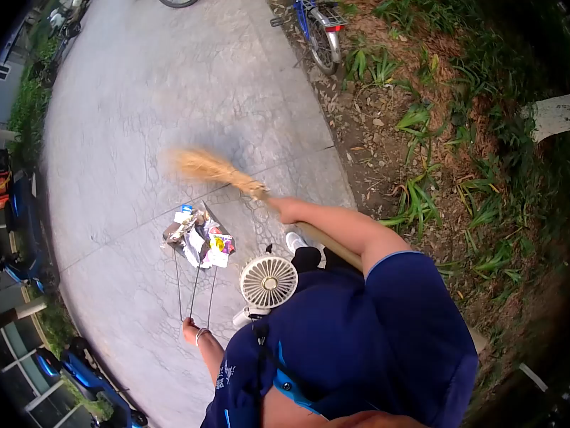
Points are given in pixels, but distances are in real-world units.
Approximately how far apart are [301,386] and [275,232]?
1.154 meters

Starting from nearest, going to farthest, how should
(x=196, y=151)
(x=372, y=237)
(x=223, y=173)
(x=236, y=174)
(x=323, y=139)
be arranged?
(x=372, y=237), (x=236, y=174), (x=223, y=173), (x=196, y=151), (x=323, y=139)

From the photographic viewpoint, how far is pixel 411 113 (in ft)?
3.613

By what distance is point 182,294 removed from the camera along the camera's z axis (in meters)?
1.407

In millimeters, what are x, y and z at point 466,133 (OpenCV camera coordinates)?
(1218, -556, 1037)

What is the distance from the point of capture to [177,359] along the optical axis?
4.516 feet

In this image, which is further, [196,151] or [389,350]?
[196,151]

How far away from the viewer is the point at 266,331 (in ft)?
0.914

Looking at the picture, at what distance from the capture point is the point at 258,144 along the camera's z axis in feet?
4.304

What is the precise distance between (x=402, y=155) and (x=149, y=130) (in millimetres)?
1806

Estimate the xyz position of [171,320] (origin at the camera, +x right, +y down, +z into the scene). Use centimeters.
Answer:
(-89.5, 81.7, 139.8)

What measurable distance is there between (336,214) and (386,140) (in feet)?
3.504

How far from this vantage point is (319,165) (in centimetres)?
129.2

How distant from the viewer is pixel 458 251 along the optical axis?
1.192m

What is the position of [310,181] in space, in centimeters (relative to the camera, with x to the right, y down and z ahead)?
(15.4, -19.5, 130.3)

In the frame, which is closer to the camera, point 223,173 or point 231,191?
point 223,173

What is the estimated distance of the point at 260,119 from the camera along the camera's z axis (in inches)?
50.88

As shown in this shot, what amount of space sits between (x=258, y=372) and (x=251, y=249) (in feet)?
3.826

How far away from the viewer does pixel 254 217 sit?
1345 mm

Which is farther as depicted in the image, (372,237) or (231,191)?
(231,191)

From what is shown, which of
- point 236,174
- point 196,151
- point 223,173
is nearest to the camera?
point 236,174

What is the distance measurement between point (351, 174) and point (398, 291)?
1159 millimetres

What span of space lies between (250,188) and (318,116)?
2.612 ft
